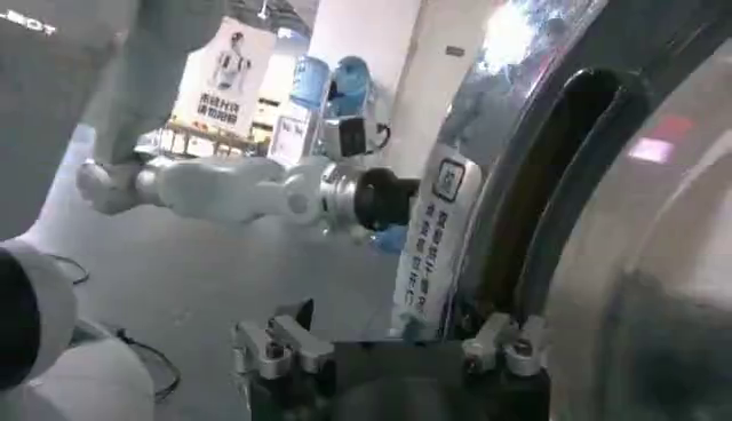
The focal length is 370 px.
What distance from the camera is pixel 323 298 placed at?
154.4 cm
